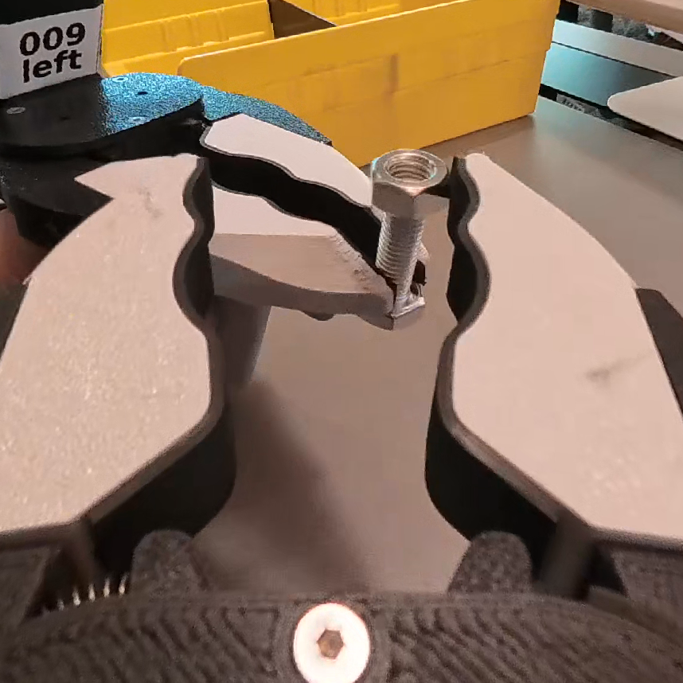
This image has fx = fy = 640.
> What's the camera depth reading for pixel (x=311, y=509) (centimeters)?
~23.8 cm
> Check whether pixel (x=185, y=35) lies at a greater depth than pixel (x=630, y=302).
Yes
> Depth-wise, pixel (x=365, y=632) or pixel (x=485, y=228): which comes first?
Pixel (x=365, y=632)
